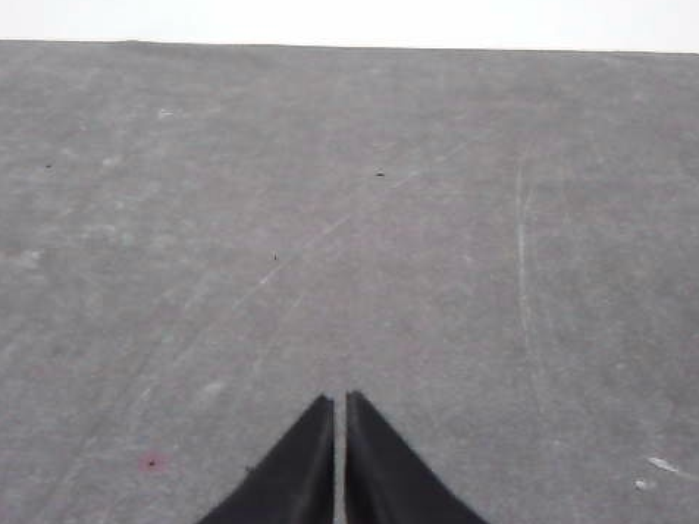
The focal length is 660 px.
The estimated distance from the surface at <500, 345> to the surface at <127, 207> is 23.9 cm.
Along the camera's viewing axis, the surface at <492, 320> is 32.4 cm out.
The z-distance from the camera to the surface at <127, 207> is 40.6 cm.
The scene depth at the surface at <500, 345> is 30.9 cm.
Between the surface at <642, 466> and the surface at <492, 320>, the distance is 9.4 cm.
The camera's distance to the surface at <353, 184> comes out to 43.9 cm.
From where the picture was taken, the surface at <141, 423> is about 26.5 cm away.
